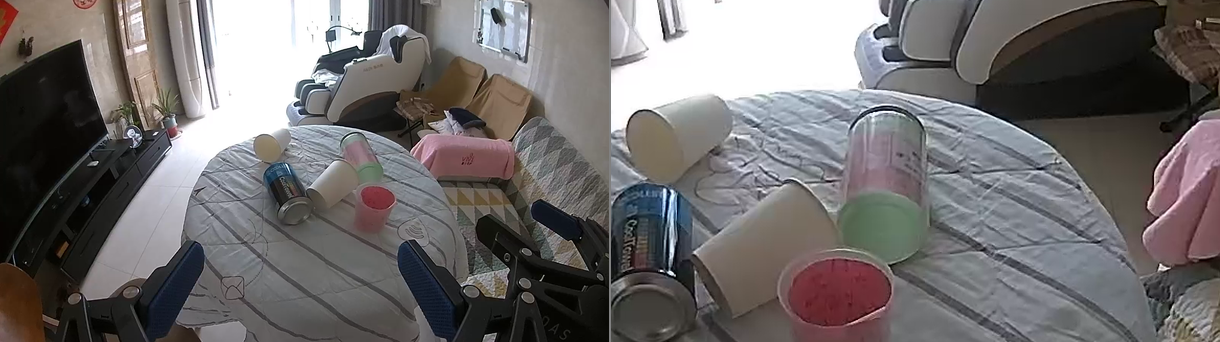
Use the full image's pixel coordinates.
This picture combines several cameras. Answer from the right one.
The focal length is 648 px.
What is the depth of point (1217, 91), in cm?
148.6
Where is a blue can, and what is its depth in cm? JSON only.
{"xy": [647, 261], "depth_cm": 39.4}
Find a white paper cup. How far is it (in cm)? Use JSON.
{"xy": [766, 249], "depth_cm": 41.9}
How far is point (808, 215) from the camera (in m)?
0.427
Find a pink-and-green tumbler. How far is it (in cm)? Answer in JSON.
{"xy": [887, 183], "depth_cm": 44.9}
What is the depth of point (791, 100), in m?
0.701
